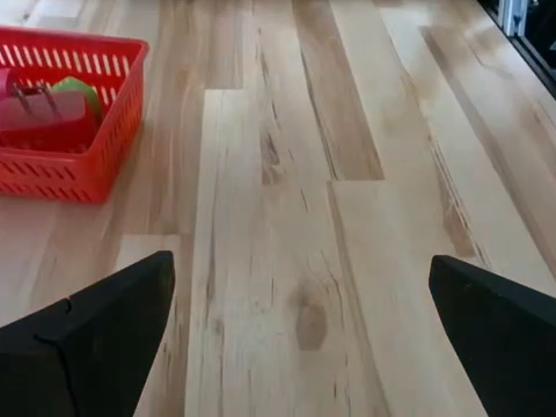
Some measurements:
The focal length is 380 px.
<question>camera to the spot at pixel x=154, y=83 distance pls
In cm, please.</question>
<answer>about 31.7 cm</answer>
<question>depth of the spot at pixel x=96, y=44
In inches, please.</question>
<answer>about 10.0 in</answer>
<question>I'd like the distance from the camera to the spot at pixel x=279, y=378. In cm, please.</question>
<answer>about 18.6 cm</answer>
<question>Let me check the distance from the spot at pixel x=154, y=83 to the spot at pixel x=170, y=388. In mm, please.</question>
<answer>about 243 mm</answer>
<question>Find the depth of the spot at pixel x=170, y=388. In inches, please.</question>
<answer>about 7.1 in</answer>
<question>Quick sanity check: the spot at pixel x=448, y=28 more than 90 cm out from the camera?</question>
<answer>no</answer>
